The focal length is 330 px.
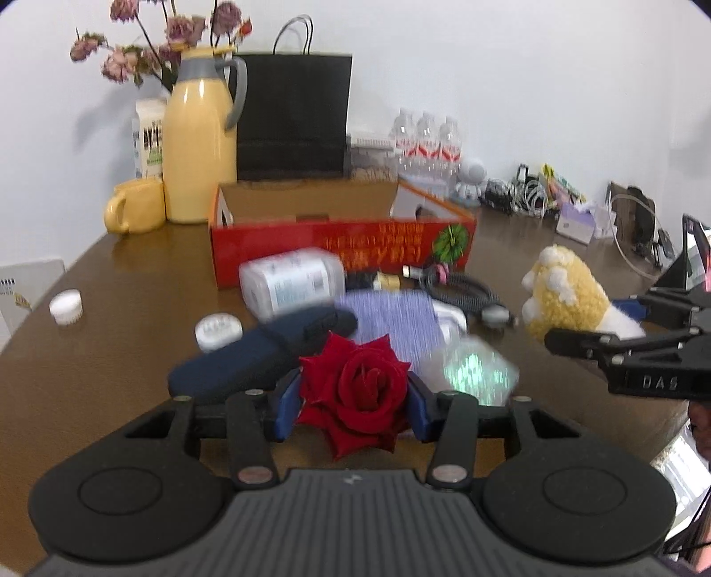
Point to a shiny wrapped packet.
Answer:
[480,373]

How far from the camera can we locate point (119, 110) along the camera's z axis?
0.57 meters

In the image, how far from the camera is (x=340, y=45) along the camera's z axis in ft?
2.05

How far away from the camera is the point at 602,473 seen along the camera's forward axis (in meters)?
0.05

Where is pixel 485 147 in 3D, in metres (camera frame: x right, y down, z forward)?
(0.377, -0.427, 0.826)

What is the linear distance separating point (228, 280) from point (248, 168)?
0.40m

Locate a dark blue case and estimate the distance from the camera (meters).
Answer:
[262,350], 0.197 meters

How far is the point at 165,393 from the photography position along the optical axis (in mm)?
208

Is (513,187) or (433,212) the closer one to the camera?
(433,212)

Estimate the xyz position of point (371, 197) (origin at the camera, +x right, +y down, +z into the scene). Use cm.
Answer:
(3.2, -17.9, 58.4)

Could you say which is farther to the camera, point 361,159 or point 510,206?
point 510,206

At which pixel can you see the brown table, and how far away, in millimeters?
(133, 310), 287 millimeters

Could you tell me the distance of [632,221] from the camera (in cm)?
97.8

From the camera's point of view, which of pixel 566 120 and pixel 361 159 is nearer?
pixel 361 159

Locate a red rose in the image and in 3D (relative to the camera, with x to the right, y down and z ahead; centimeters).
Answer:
(355, 393), at (0.1, 4.0, 13.4)

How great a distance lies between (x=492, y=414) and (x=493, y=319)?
0.24m

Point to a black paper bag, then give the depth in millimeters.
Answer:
[293, 115], 604 millimeters

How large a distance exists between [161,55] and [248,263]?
0.47 meters

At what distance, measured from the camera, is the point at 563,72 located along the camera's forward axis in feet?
2.37

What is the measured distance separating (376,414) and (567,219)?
2.641ft

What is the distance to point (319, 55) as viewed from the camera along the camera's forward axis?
0.55 metres

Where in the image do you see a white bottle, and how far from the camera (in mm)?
[293,279], 284 mm

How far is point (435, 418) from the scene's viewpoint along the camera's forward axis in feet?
0.33
